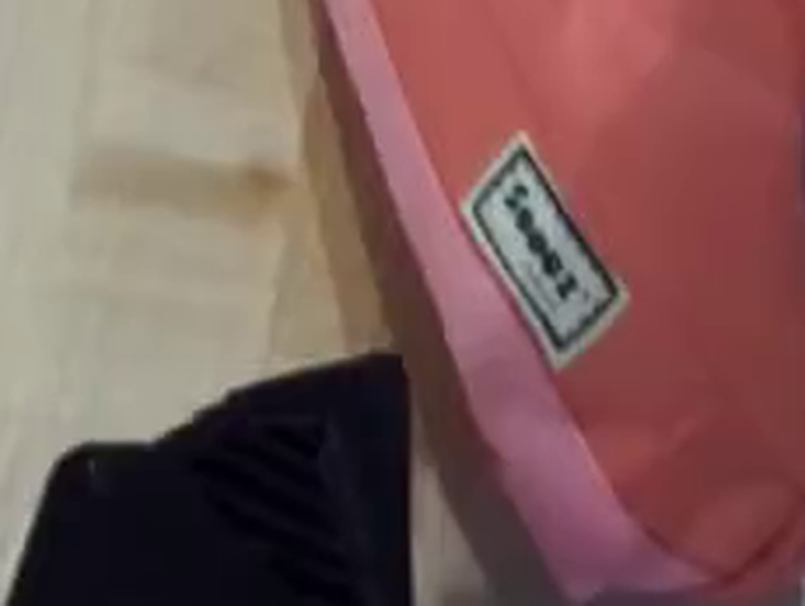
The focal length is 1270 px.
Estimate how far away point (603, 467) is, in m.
0.227
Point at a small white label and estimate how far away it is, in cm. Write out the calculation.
Position in the image: (551, 271)
Endpoints: (488, 173), (595, 337)
Size in pixels = √((595 - 488)² + (337 - 173)²) = 196 px
Actual size ≈ 3.6 cm
Depth = focal length · actual size / size in pixels = 1270 · 3.6 / 196 = 23.3 cm
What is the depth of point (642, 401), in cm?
21.9
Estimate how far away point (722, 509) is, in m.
0.210
